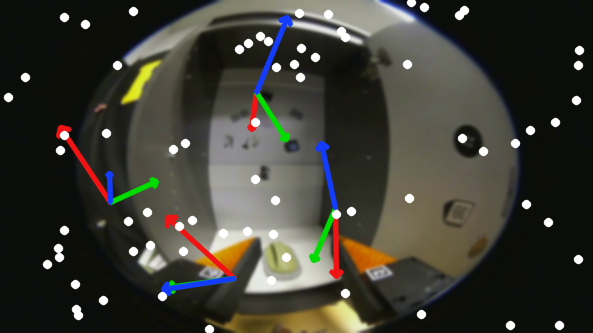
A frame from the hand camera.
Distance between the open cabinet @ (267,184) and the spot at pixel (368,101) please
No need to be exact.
approximately 37 cm
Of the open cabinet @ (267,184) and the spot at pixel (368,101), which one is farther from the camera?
the open cabinet @ (267,184)
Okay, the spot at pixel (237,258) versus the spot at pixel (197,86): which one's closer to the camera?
the spot at pixel (237,258)
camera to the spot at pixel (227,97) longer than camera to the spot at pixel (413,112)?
yes
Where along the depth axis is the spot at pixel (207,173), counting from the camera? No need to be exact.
approximately 38 cm
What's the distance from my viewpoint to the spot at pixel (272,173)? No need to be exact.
approximately 45 cm
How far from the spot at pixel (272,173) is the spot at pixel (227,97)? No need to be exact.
approximately 32 cm
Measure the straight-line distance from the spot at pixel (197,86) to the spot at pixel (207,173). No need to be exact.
approximately 28 cm
